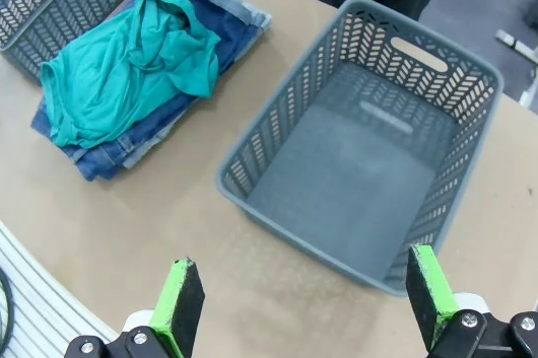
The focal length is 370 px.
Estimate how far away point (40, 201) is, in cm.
43.4
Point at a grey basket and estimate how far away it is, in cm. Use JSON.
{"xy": [353, 164], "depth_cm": 49.0}
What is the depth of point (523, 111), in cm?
55.4
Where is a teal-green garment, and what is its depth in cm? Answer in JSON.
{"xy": [121, 70], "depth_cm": 41.1}
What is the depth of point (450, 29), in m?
1.756
